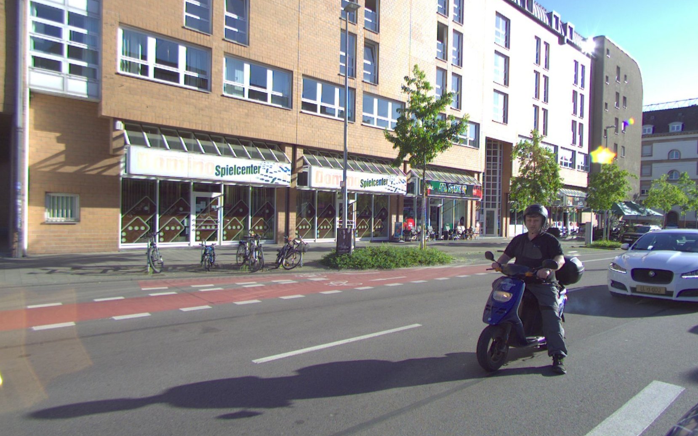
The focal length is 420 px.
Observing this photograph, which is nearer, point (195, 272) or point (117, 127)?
point (195, 272)

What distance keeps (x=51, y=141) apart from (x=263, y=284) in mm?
10093

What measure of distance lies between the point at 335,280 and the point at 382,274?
72.2 inches

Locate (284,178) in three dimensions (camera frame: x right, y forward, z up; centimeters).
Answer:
(-287, 1877, 169)

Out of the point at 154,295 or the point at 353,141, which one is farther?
the point at 353,141

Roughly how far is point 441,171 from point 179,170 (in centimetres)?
1669

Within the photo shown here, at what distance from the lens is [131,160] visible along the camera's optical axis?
14.8 m

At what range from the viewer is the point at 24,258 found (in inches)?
509

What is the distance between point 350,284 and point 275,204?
1080 cm

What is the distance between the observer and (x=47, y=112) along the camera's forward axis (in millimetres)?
14201

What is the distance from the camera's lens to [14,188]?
13.2 metres

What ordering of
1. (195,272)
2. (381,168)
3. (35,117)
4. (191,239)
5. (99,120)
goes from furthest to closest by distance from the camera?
(381,168) > (191,239) > (99,120) > (35,117) > (195,272)

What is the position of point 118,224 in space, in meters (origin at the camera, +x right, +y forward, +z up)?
(-8.59, 15.64, -0.26)

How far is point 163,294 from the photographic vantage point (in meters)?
8.35

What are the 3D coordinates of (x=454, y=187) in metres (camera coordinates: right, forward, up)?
(6.81, 26.78, 1.86)

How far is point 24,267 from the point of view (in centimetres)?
1147

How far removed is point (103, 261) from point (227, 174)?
19.0 feet

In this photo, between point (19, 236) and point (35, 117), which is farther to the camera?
point (35, 117)

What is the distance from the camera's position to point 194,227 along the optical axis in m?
17.6

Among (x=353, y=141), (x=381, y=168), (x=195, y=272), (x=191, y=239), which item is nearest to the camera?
(x=195, y=272)

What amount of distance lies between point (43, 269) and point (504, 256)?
1185cm

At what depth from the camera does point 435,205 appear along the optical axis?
31152 mm

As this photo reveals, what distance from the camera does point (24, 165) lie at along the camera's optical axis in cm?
1331
